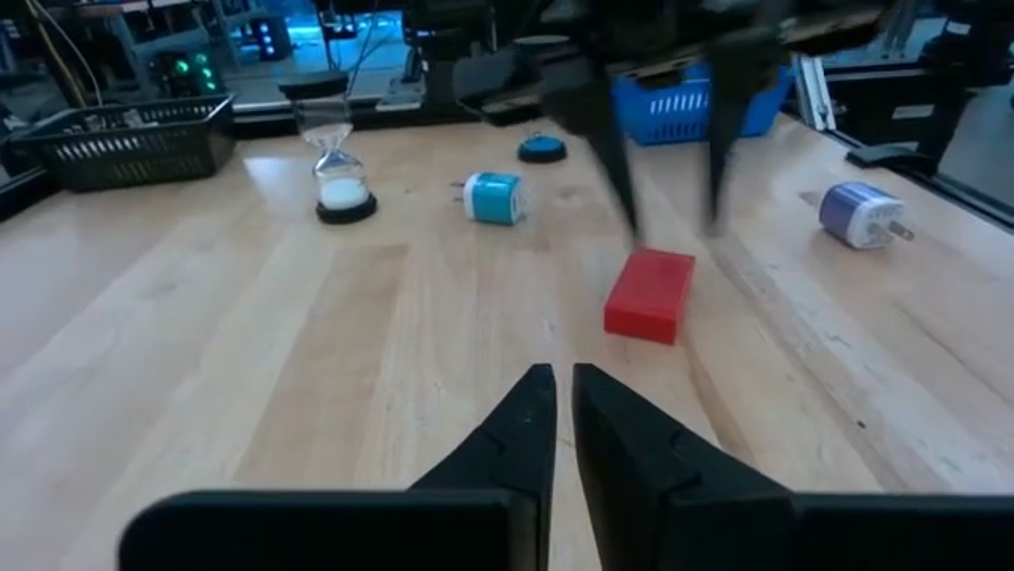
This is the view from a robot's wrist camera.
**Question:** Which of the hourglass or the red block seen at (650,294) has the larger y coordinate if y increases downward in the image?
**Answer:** The red block

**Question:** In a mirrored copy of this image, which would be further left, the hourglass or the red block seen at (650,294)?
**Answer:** The red block

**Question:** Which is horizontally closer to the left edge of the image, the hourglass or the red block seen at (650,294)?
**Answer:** The hourglass

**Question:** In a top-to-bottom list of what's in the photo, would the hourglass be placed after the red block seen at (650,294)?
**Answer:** No

